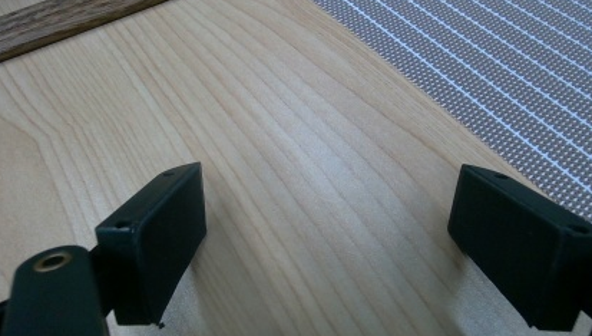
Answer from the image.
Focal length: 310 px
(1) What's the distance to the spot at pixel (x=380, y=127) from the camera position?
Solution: 4.9 in
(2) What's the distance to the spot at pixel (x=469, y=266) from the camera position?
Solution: 4.0 in
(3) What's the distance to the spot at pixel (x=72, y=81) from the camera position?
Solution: 5.3 in
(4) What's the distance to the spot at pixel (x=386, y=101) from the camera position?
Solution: 5.2 in
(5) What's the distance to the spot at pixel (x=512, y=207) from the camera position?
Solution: 2.6 in
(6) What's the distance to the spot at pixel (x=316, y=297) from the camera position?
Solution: 3.8 in
